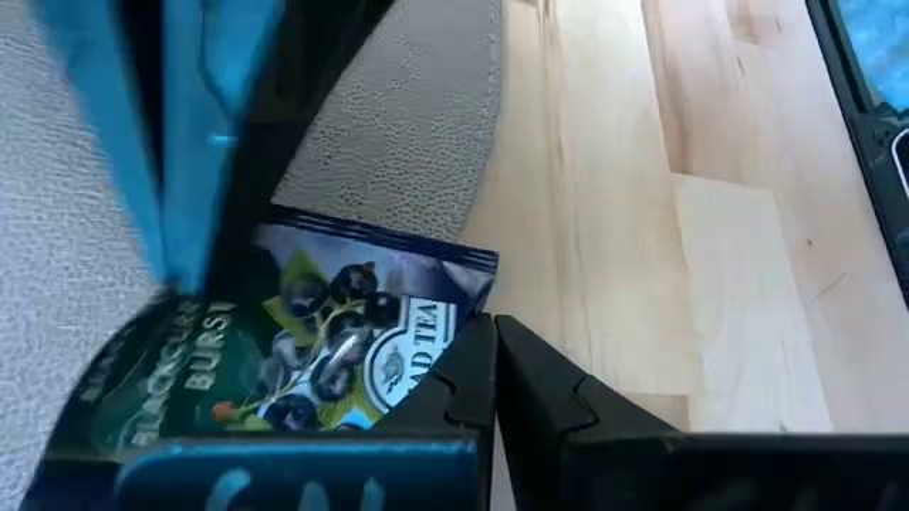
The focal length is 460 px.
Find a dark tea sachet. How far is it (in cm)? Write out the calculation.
Pixel: (298, 355)
Edges: (92, 364), (491, 283)
Apparent span = √((491 − 92)² + (364 − 283)²) = 407 px
Actual span ≈ 7.7 cm
Distance from the camera = focal length × actual span ÷ apparent span = 460 × 7.7 ÷ 407 = 8.7 cm
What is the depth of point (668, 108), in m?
0.154
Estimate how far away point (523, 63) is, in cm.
14.2
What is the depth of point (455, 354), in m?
0.083
